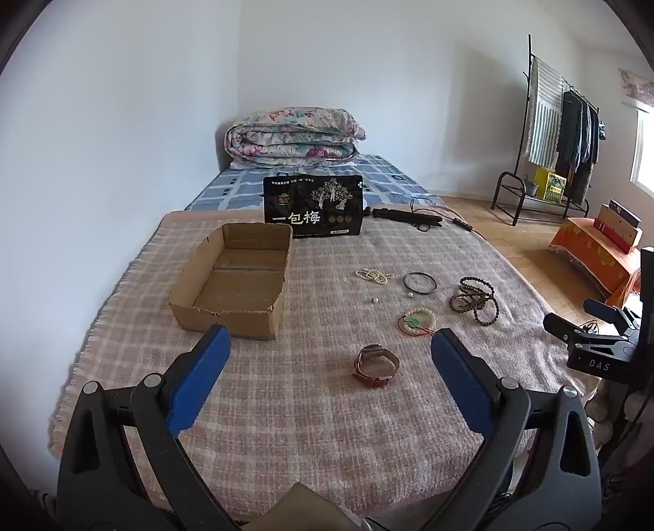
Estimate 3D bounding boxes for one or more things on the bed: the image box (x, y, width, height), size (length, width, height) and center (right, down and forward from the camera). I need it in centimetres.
brown leather watch: [352, 344, 48, 44], [5.6, 5.6, 2.1], [6.6, 13.7, 31.4] cm

